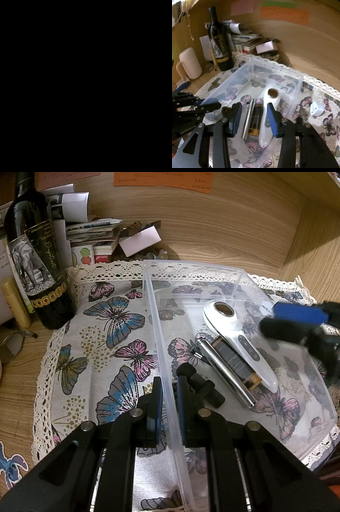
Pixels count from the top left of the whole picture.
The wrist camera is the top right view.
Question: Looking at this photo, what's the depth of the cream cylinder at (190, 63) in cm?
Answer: 26.0 cm.

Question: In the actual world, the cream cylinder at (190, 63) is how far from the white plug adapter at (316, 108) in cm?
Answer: 49.0 cm.

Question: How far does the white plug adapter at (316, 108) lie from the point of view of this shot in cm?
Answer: 15.9 cm.

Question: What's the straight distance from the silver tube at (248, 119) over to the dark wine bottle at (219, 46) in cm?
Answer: 26.5 cm.

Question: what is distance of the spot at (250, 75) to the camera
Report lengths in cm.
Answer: 27.3 cm.

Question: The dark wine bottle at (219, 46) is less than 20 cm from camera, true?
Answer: No.

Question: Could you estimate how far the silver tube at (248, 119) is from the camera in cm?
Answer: 17.1 cm.

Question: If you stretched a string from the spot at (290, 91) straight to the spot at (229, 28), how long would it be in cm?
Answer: 31.8 cm.

